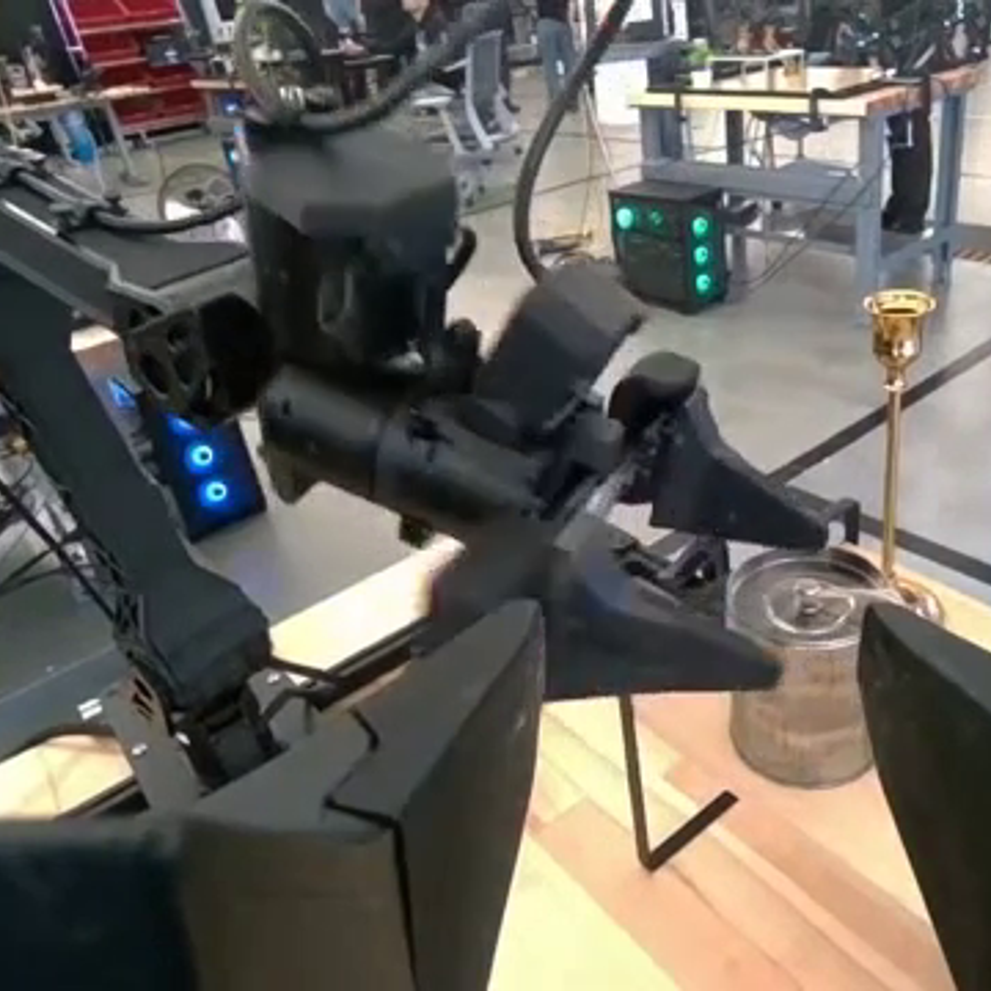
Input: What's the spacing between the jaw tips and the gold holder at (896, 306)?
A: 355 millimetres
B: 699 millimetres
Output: A
